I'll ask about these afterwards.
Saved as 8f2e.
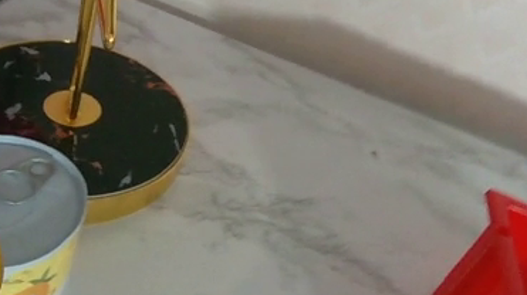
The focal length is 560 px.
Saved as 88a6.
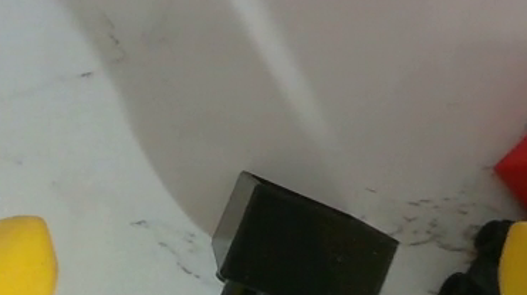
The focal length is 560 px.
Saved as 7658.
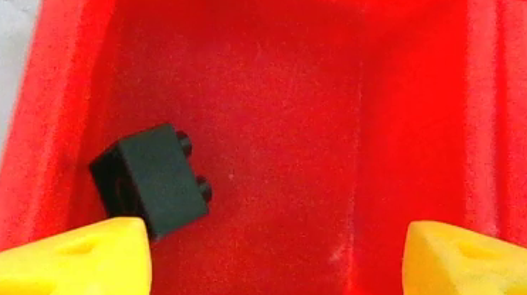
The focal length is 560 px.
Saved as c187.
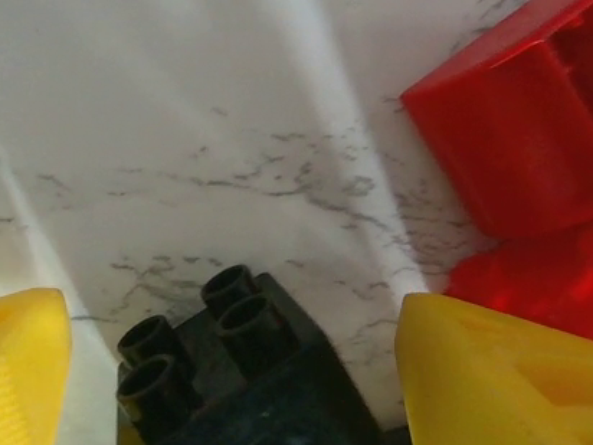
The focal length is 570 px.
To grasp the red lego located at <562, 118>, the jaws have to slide right.
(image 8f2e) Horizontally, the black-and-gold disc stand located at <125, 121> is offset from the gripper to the left.
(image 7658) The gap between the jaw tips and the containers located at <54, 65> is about 6.8 centimetres.
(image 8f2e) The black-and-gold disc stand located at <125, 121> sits 36.1 centimetres from the camera.
